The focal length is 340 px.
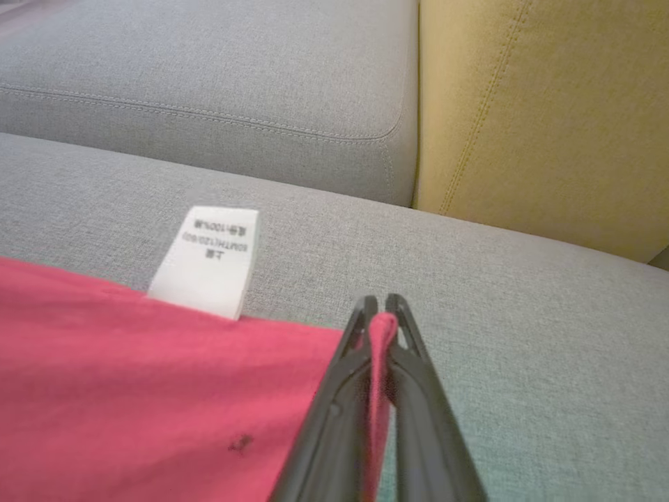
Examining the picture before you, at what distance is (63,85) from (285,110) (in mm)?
246

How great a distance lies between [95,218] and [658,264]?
1.847 ft

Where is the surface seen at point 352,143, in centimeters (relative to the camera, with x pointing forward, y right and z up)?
(40.6, 2.2, 12.2)

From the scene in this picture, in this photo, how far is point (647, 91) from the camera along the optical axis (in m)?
0.24

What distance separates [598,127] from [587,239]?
0.456 ft

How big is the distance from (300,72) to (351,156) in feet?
0.41

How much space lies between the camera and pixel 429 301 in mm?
194

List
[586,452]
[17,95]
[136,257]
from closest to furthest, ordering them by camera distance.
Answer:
[586,452] → [136,257] → [17,95]

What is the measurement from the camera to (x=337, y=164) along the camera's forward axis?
0.41m

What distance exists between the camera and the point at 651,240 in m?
0.35

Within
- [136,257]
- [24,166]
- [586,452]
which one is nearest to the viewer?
[586,452]

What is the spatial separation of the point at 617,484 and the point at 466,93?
0.32 metres

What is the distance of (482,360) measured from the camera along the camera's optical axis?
0.17 m

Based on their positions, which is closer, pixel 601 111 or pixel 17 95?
pixel 601 111

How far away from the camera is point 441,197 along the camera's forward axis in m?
0.39

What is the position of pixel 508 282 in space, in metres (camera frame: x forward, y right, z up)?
(0.214, 0.115, -0.020)

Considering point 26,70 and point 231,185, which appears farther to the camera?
point 26,70

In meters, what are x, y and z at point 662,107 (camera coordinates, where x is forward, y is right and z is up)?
(0.248, 0.263, 0.117)

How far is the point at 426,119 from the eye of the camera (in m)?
0.46

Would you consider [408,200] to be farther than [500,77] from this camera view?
Yes

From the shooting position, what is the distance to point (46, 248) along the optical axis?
20.2 centimetres

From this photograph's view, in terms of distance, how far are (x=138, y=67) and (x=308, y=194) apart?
0.957ft

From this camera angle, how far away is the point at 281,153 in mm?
406
